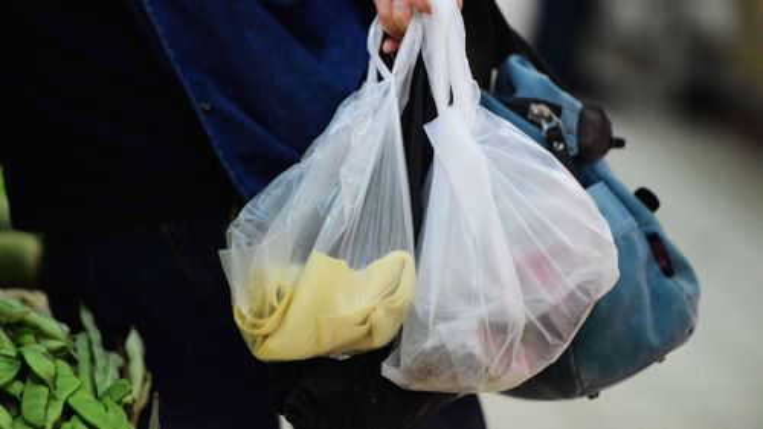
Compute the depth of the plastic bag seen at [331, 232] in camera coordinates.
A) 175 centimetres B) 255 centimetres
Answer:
A
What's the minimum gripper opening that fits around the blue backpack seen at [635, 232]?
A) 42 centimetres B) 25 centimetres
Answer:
B
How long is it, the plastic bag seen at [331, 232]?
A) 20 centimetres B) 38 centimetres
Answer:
B
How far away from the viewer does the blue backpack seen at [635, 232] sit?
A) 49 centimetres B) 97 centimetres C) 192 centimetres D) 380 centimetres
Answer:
C
